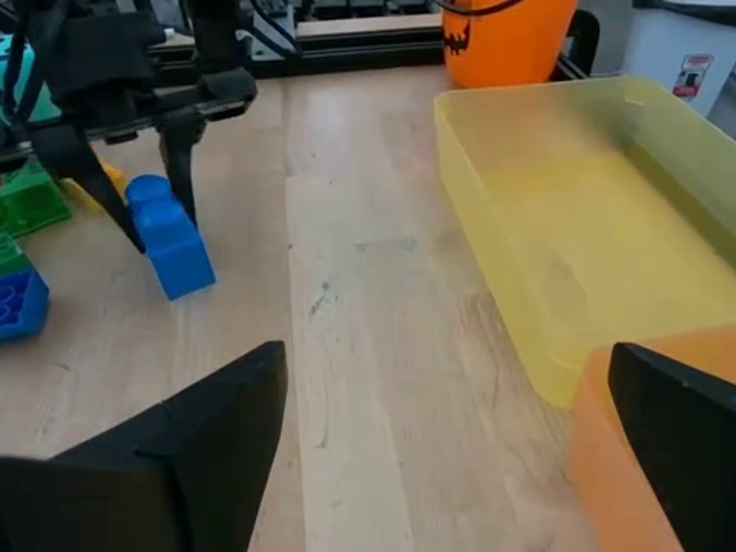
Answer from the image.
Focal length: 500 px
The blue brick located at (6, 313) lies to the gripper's left.
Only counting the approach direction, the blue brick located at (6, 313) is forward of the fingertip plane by 15.5 centimeters.
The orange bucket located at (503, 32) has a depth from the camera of 45.5 centimeters.
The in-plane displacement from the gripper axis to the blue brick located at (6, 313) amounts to 23.6 centimeters left and 6.0 centimeters down.
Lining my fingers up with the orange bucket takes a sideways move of 7.9 centimeters right.
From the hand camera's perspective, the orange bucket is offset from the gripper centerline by 10.8 centimeters up.
